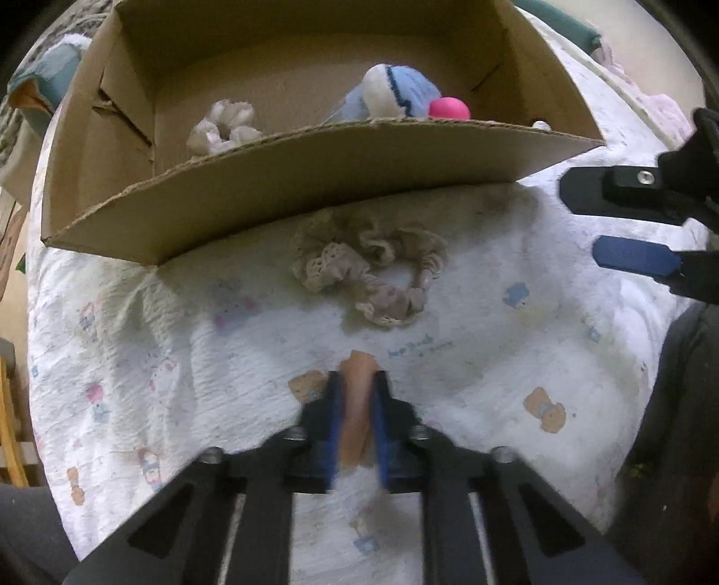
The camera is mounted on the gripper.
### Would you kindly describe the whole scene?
An open cardboard box with a few small soft items inside sits on a pale cloth printed with little cartoon figures. A scrunchie lies on the cloth in front of the box. Dark gripper jaws at the bottom hold a slim tan object, and part of another gripper is visible on the right.

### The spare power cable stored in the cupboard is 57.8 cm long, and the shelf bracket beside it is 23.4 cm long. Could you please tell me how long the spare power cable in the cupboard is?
57.8 cm

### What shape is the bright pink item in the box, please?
Round, like a ball

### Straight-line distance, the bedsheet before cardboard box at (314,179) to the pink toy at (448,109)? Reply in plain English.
That's roughly 10 cm.

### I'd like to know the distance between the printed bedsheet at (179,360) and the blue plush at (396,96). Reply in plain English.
Straight line: 16 cm.

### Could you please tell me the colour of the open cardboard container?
Brown

